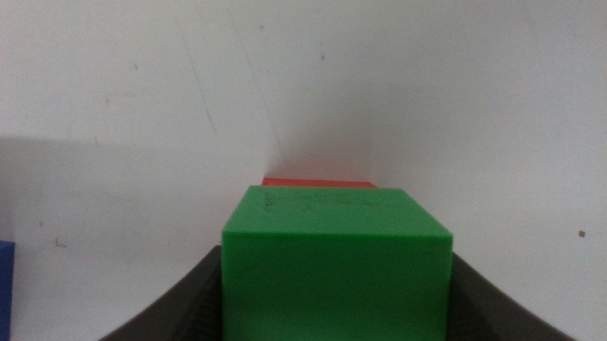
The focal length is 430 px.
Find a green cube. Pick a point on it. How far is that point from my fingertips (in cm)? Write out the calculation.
Where the fingertips would meet: pixel (327, 283), depth ≈ 11.9 cm
Green cube: pixel (334, 260), depth ≈ 9.6 cm
Ahead = object depth - fingertip depth = 9.6 - 11.9 = -2.3 cm
Right of the fingertips ≈ 0.0 cm
Down from the fingertips ≈ -1.1 cm
Distance = √(ahead² + right² + down²) = √((-2.3)² + 0.0² + (-1.1)²) = 2.5 cm
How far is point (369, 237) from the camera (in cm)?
9.6
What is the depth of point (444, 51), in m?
0.193
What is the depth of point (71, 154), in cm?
18.8
